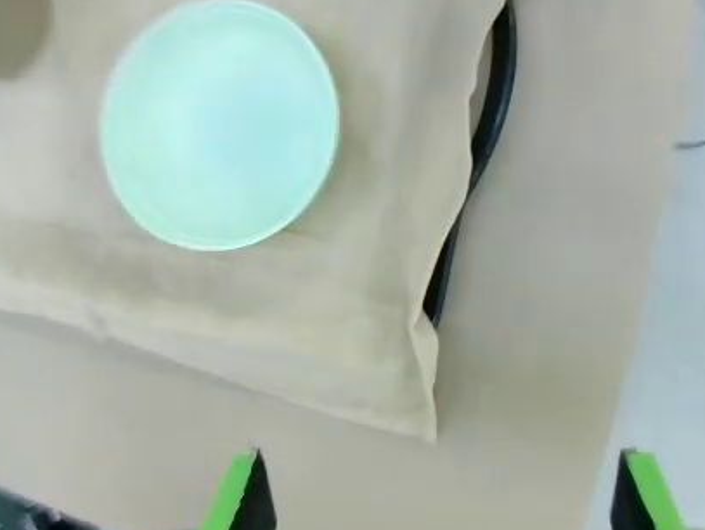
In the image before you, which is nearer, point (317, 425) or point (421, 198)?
point (421, 198)

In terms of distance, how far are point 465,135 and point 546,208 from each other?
0.059m

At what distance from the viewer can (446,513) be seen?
0.336 m

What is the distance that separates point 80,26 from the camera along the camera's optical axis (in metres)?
0.336

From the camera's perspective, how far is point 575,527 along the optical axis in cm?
32.5

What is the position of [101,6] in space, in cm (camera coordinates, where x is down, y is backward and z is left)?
(-15.2, -33.2, 15.2)

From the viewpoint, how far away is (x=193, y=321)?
33.4 centimetres

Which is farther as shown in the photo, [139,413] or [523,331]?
[139,413]

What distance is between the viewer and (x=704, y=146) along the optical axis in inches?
43.53

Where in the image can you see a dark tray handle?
(478, 151)

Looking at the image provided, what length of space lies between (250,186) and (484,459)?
0.628 ft

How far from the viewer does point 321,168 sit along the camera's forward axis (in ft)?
0.966

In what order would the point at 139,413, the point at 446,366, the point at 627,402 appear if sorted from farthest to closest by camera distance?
the point at 627,402 → the point at 139,413 → the point at 446,366

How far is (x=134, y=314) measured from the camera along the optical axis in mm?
337

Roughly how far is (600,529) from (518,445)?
1.107 meters

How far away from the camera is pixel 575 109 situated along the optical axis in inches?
11.79

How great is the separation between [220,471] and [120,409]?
73 millimetres

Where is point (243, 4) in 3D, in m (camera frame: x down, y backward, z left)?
(-0.119, -0.271, 0.053)
